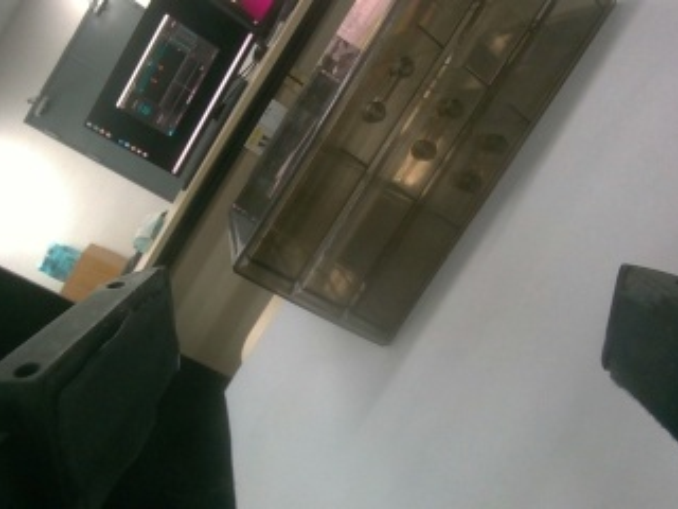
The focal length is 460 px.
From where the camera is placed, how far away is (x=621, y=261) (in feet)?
0.576

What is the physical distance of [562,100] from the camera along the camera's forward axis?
0.251 metres

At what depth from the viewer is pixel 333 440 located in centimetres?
27.5

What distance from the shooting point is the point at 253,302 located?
5.130ft

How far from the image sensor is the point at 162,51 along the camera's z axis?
1.635 m

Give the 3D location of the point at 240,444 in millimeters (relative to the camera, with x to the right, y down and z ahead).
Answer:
(-82, 157, 380)

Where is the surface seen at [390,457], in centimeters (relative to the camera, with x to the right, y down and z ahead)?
(2.6, 10.1, 22.8)

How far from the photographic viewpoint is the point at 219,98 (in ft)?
5.625

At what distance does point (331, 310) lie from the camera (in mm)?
258

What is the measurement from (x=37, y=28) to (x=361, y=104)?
14.392ft

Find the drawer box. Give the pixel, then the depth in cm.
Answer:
(412, 147), 24.3 cm

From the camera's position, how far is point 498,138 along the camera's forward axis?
0.836ft

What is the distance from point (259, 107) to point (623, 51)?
50.33 inches

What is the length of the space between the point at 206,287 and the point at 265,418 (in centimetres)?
120.7

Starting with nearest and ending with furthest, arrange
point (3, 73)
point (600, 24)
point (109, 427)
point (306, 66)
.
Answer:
point (109, 427) → point (600, 24) → point (306, 66) → point (3, 73)

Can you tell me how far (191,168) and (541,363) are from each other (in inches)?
67.74

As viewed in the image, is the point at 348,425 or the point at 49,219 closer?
the point at 348,425

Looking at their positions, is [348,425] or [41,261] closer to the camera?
[348,425]
